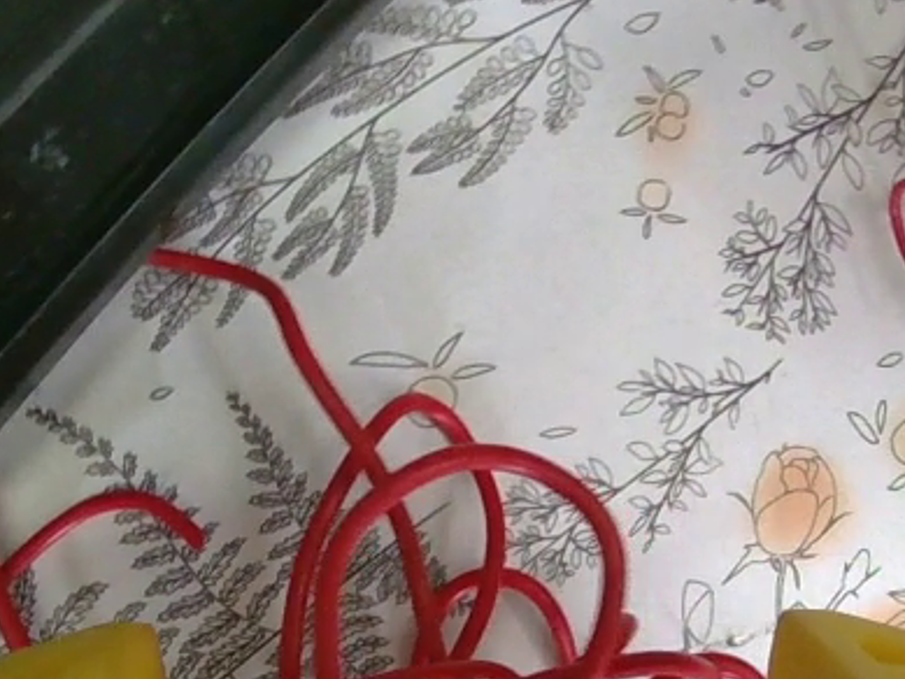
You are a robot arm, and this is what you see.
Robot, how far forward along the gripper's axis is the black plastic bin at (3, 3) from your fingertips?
Close to 2.8 inches.
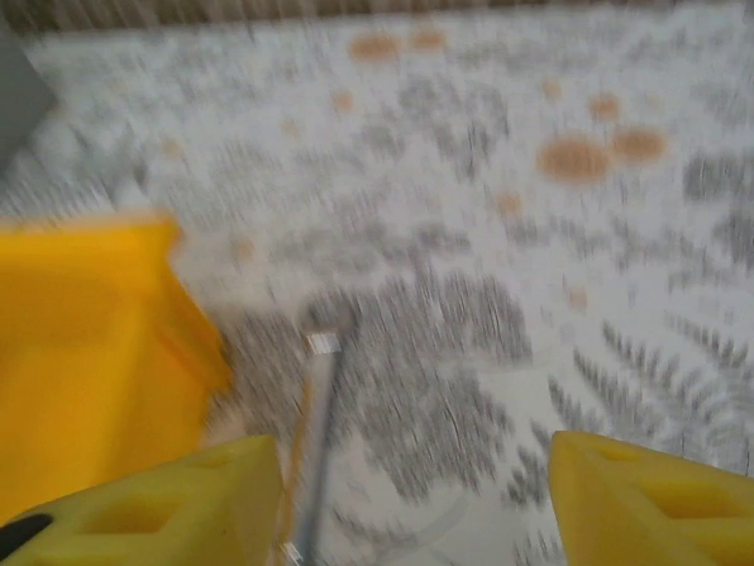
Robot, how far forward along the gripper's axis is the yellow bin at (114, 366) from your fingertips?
Close to 1.9 inches.
